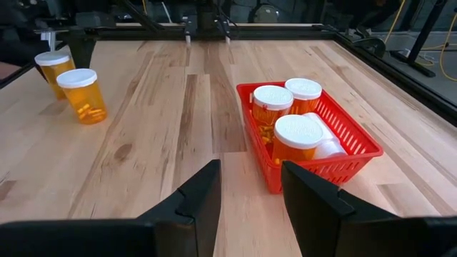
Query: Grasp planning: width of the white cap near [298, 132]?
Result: Around 4.4 cm.
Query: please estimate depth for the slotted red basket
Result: Around 21.6 cm.
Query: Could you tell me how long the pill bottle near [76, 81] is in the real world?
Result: Around 7.4 cm.
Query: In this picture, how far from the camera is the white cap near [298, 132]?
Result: Around 21.5 cm.
